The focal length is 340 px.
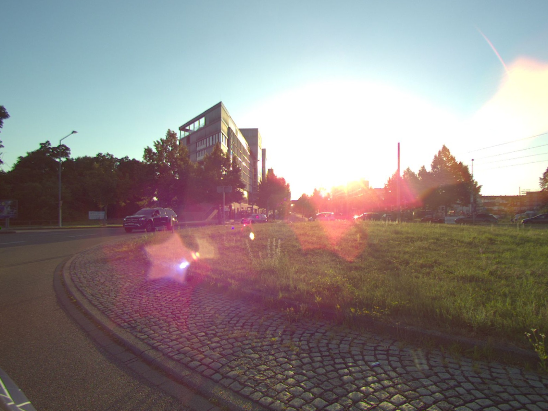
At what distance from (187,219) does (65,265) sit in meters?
66.4

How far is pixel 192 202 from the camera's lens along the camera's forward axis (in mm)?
47738

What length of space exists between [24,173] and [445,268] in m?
67.2

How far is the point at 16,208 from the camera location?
48.1 meters

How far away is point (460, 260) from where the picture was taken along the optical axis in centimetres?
803

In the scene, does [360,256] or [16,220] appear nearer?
[360,256]

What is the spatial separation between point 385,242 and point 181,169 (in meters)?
43.0

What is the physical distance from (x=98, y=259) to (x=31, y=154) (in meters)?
72.0

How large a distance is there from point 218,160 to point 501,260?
4750 centimetres

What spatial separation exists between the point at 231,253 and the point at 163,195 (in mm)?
38707

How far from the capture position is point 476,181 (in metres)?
68.1

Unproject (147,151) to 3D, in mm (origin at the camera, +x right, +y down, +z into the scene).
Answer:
(-17924, -7406, 48008)

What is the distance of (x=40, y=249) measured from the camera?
1376cm

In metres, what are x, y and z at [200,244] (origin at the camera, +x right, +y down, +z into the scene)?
(-2.59, 1.34, 12.02)

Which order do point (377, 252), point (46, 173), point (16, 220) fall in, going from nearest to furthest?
point (377, 252) → point (16, 220) → point (46, 173)

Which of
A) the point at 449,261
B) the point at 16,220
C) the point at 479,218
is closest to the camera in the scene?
the point at 449,261

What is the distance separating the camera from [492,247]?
10.1m

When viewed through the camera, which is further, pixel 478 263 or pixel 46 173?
pixel 46 173

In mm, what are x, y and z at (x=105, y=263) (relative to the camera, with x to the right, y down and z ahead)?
(-4464, 1498, 8947)

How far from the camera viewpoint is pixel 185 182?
45809 millimetres

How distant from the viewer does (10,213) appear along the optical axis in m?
47.2

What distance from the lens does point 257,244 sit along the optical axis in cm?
1160

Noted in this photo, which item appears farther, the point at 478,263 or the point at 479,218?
the point at 479,218
